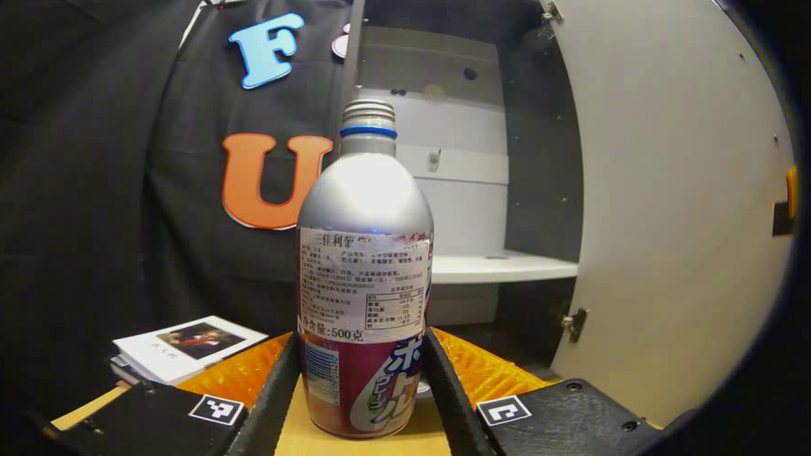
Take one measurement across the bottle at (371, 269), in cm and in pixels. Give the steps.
True size ≈ 5.2 cm
Endpoints: (299, 268), (432, 270)
Apparent size = √((432 − 299)² + (270 − 268)²) = 133 px
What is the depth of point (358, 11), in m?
0.33
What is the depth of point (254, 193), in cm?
72.1
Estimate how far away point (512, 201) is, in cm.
59.2
